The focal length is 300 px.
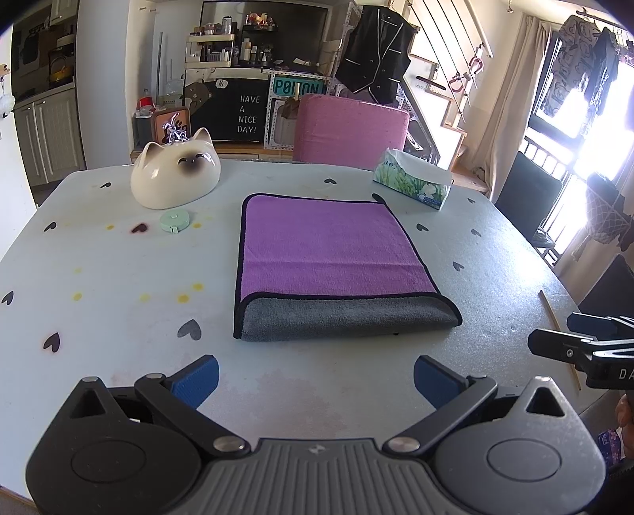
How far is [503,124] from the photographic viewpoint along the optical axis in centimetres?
210.0

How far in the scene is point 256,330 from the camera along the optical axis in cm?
30.3

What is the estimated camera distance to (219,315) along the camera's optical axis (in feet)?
1.077

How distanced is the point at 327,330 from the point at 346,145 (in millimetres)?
1706

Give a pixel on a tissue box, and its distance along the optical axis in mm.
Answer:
(414, 180), 594 mm

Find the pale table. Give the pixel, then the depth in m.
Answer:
(118,317), 0.295 m

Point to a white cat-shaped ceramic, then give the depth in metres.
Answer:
(174,174), 0.420 metres

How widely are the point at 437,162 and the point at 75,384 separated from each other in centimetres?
257.9

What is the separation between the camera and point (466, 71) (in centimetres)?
154.1

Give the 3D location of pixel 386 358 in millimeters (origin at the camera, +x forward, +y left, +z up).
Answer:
(327, -81, -80)

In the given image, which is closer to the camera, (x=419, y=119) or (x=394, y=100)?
(x=394, y=100)

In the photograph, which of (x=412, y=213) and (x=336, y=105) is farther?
(x=336, y=105)

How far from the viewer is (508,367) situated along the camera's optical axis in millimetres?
341

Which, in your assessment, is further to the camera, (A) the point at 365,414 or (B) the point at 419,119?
(B) the point at 419,119

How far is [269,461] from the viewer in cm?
5.5

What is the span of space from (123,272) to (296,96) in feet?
5.861

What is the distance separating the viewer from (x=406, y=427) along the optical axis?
270mm

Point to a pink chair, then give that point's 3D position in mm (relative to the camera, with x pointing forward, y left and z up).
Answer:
[351,125], at (1639, -223, 1020)

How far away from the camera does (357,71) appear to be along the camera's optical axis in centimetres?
150.6

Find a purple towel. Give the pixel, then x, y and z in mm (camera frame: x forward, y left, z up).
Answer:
(329, 246), at (445, -21, 64)

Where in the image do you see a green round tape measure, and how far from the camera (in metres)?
(176, 220), 0.420 metres

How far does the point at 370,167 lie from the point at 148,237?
1760mm

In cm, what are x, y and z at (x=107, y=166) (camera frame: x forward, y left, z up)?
(167.0, 155.5, 91.8)
